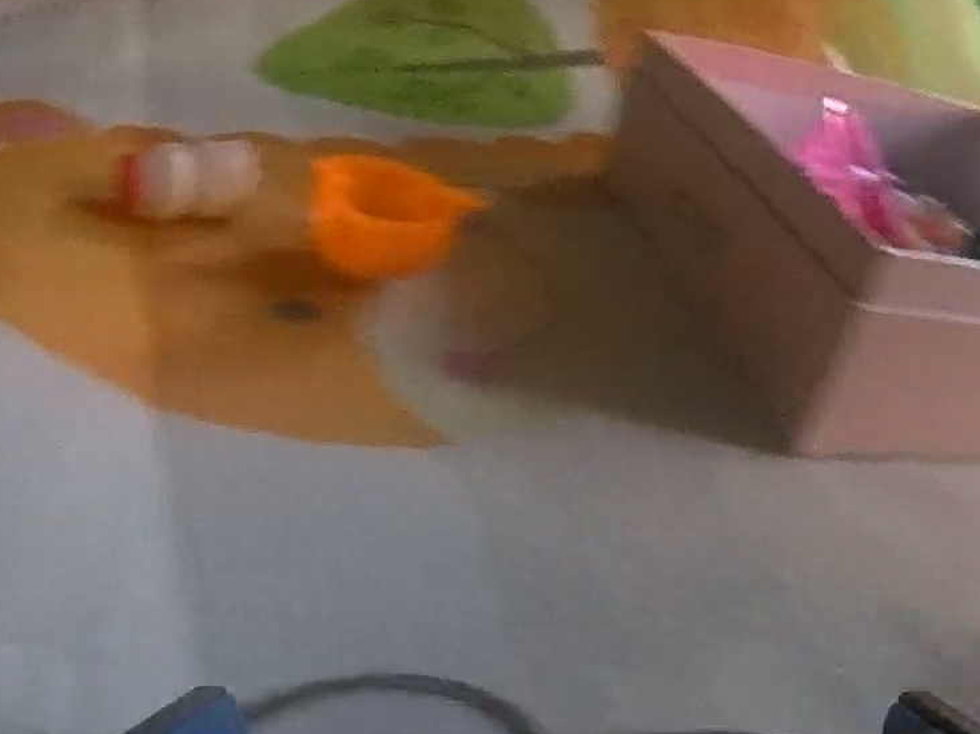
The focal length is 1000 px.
<question>What 3D move in camera directions (left/right, up/down, forward/back) takes the orange cup at pixel <382, 216> to the position of the box at pixel <879, 350>? Answer in m.</question>
<answer>Right by 0.145 meters; down by 0.050 meters; back by 0.056 meters</answer>
<question>Is the orange cup wider than what fits between fingers that open to 0.028 meters?</question>
<answer>Yes</answer>
